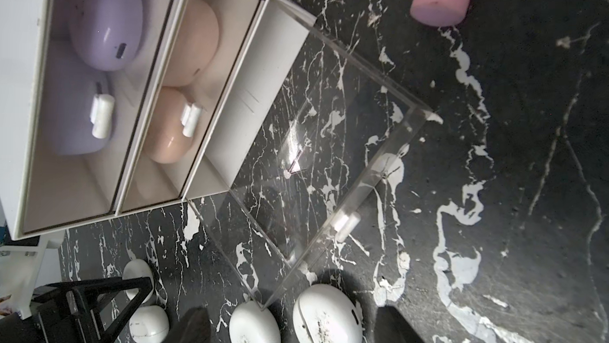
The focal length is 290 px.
Where do I need to move, side to side and up and down, to be pointing at the small white handle at 103,101? Measure in inches. Reply in plain English. -> To face the small white handle at 103,101 head-on, the hand should translate 3.6 inches to the left and 1.8 inches up.
Compute the lateral displacement of the lilac case at 106,16 from the center of the fingertips. Measure in inches. Reply in plain English. -> The left/right displacement of the lilac case at 106,16 relative to the tool tip is 3.3 inches to the left.
Does the TCP fall short of the small white handle at 103,101 after 5 inches along its heading? -> No.
